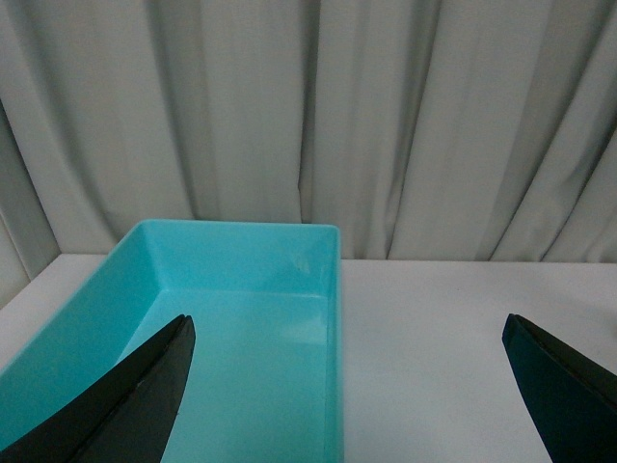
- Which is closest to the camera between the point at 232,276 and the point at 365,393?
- Going with the point at 365,393.
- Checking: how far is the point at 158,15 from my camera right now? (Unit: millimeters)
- Close to 400 millimetres.
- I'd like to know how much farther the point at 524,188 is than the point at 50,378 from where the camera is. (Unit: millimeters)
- Roughly 186 millimetres farther from the camera.
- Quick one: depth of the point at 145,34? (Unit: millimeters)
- It's 394 millimetres away.
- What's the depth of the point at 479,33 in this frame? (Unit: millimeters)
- It's roughly 382 millimetres from the lens.
